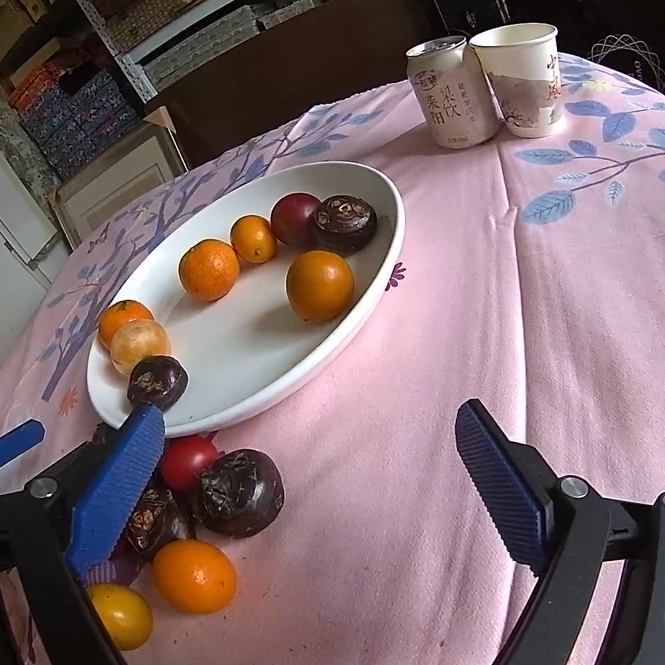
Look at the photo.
**Which is farther from the spot the photo was taken from, the paper cup @ (520,54) or the can @ (444,71)?**
The can

**How wide does the hand have to open to take the big orange @ (209,268) (centimetres)?**
4.6 centimeters

**Tell me the distance between the camera and the white oval plate @ (245,350). Answer in centimetres.**
24.5 centimeters

